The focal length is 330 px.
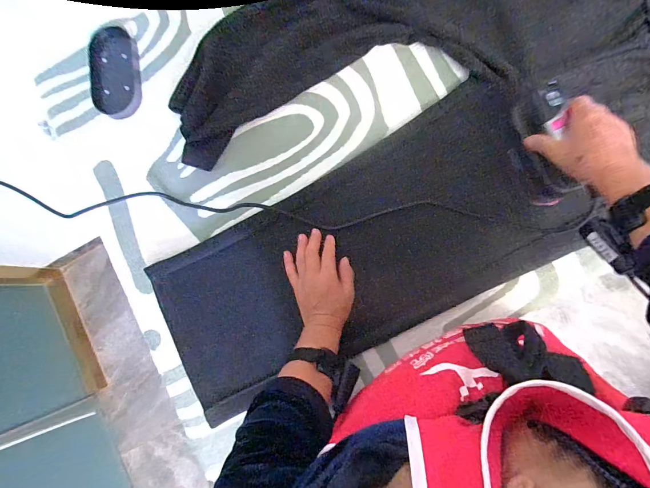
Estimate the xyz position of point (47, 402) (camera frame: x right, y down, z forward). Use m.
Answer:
(-0.956, 0.545, 1.144)

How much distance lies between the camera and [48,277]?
126.7 cm

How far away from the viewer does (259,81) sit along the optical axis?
1.869ft

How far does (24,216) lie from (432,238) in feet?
4.691

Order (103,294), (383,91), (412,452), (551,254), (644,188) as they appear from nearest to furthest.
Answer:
(412,452) → (644,188) → (551,254) → (383,91) → (103,294)

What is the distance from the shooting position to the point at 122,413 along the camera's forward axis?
119.5 cm

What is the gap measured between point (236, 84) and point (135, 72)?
0.652 feet

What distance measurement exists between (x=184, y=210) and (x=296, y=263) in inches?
8.67

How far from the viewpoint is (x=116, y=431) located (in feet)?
3.819

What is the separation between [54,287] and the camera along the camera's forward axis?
4.153 ft

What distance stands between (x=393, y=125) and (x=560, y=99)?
0.228 metres

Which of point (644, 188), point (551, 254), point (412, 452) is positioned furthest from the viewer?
point (551, 254)

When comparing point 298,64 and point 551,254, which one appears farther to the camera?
point 298,64

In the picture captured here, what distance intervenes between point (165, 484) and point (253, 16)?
1403mm

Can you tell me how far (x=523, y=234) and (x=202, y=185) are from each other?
52.7 cm

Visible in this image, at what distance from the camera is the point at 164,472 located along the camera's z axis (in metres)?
1.152

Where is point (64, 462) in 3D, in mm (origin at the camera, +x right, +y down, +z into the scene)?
(-838, 702, 1069)

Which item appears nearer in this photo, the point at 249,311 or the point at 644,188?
the point at 644,188

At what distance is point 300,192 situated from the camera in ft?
1.814

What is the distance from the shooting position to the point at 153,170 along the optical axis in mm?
591

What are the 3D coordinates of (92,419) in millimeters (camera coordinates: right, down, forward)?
(-840, 634, 1201)

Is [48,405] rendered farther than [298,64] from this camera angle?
Yes

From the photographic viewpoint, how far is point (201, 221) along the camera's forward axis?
1.862 feet
